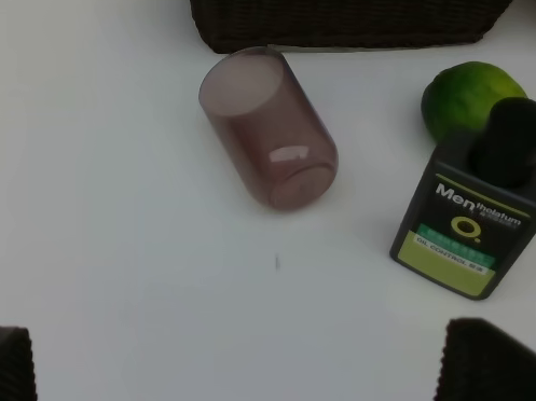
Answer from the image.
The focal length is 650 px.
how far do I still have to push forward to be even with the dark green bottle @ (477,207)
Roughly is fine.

20 cm

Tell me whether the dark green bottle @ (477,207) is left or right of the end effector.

right

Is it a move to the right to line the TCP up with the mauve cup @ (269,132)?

yes

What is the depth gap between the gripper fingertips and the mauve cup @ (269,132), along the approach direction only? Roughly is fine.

29 cm

